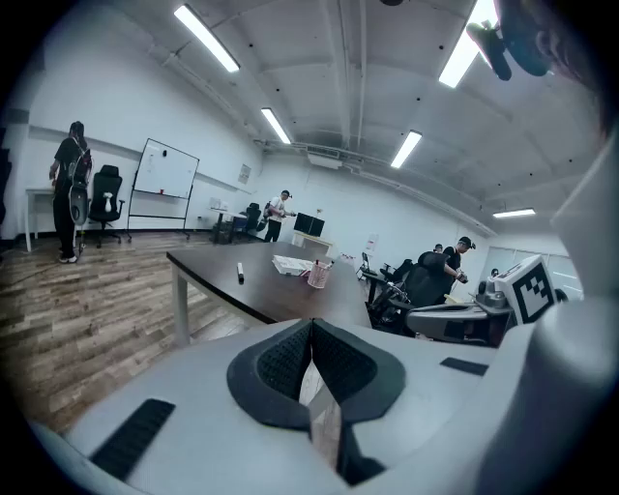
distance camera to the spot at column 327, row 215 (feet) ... 14
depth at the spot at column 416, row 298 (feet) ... 3
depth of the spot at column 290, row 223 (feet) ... 15
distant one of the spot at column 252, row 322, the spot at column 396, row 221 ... spot at column 396, row 221
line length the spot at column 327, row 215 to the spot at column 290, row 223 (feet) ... 4
